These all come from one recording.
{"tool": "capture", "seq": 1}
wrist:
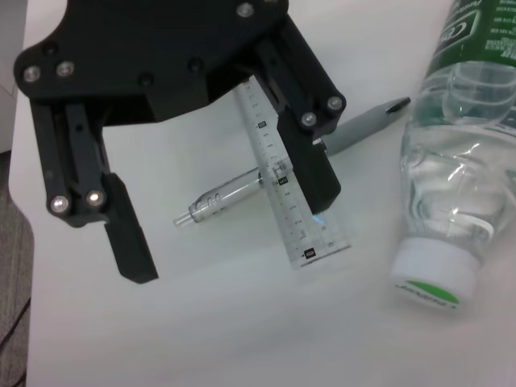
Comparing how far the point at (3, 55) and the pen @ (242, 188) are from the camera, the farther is the point at (3, 55).
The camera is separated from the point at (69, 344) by 26.3 cm.
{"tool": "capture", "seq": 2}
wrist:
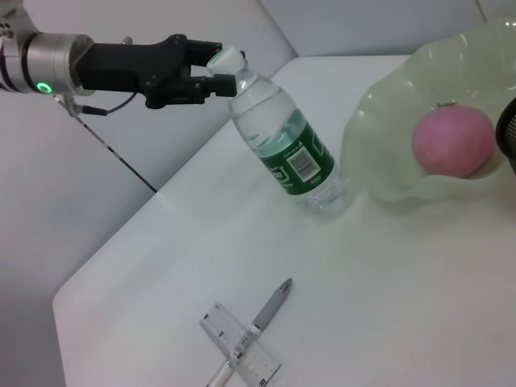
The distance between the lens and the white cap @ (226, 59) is 41.3 cm.
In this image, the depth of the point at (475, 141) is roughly 39.2 cm.
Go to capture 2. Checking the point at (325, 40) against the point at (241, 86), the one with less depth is the point at (241, 86).
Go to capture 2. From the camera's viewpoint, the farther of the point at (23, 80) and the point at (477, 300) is the point at (23, 80).
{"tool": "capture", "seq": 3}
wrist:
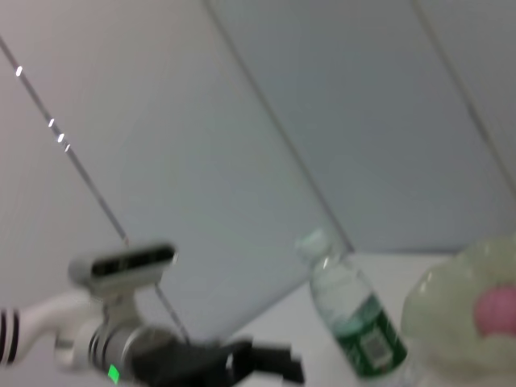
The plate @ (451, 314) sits 51.4 cm from the camera.
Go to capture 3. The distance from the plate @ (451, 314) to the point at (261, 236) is 45.3 cm.
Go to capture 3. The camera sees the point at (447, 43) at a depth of 55.6 cm.
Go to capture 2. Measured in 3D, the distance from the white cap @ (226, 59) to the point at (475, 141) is 21.3 cm.
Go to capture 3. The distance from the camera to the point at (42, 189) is 79.7 cm.
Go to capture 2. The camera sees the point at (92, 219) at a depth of 82.9 cm.
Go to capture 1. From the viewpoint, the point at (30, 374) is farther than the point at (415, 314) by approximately 4.1 cm.
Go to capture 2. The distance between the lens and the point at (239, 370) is 41.8 cm.
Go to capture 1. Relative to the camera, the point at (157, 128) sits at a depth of 33.0 cm.
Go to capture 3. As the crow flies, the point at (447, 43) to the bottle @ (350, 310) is 32.1 cm.
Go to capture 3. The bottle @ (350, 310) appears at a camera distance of 45.9 cm.
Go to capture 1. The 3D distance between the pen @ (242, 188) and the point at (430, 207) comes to 11.1 cm.
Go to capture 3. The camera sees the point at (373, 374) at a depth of 46.4 cm.
